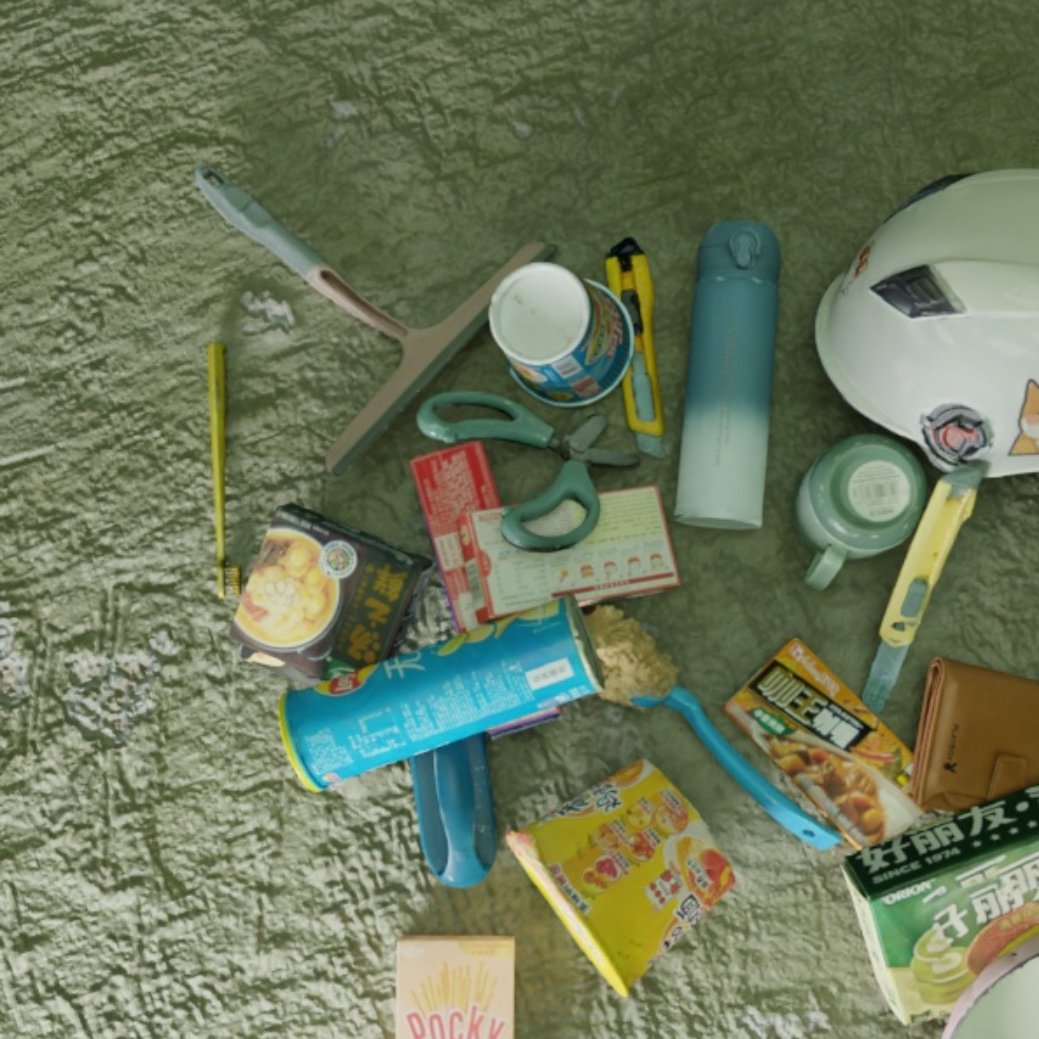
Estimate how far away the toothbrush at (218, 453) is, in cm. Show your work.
Edge pixels: (218, 340), (227, 599)
Real span across the line of sight ~ 19.1 cm
Span in pixels = sqrt((227 - 218)**2 + (599 - 340)**2) = 259 px
Focal length ~ 1610 px
Distance = focal length * real span / span in pixels = 1610 * 19.1 / 259 = 118.7 cm
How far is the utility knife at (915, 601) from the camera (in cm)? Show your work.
Edge pixels: (973, 462), (865, 704)
Real span across the line of sight ~ 18.4 cm
Span in pixels = sqrt((973 - 865)**2 + (704 - 462)**2) = 265 px
Distance = focal length * real span / span in pixels = 1610 * 18.4 / 265 = 111.8 cm
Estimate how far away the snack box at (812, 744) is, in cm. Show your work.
Edge pixels: (757, 670), (909, 829)
Real span across the line of sight ~ 15.8 cm
Span in pixels = sqrt((909 - 757)**2 + (829 - 670)**2) = 220 px
Distance = focal length * real span / span in pixels = 1610 * 15.8 / 220 = 115.6 cm
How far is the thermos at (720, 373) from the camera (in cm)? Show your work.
Edge pixels: (743, 220), (716, 529)
Real span across the line of sight ~ 22.5 cm
Span in pixels = sqrt((743 - 716)**2 + (529 - 220)**2) = 310 px
Distance = focal length * real span / span in pixels = 1610 * 22.5 / 310 = 116.9 cm
